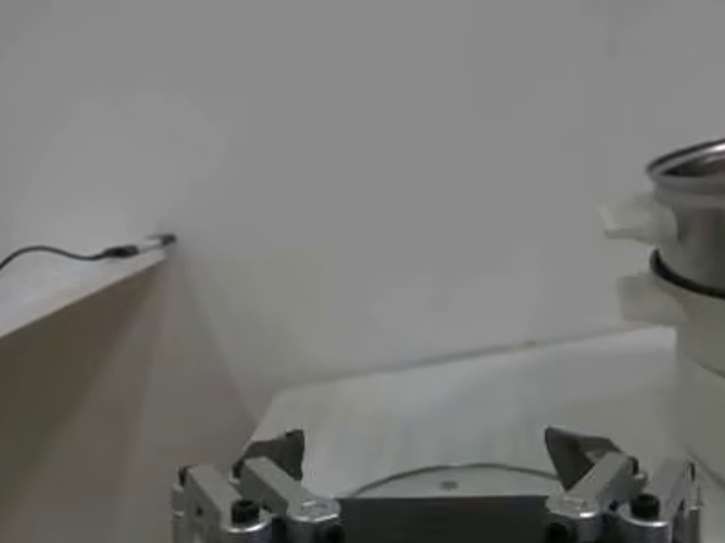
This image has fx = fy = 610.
From where the picture was taken, point column 241, row 382 is about 0.792 metres away.
The depth of point column 186, row 63 is 0.714 metres.
In this image, the depth of point column 456, row 369 is roughly 0.709 metres.
The Euclidean distance from point column 186, row 63 to point column 450, row 228 measures 0.359 metres.
Depth-wise, of point column 577, row 110 and point column 48, row 426, the nearer is point column 577, row 110.
The camera's distance to point column 144, row 211 comes out to 0.760 metres.
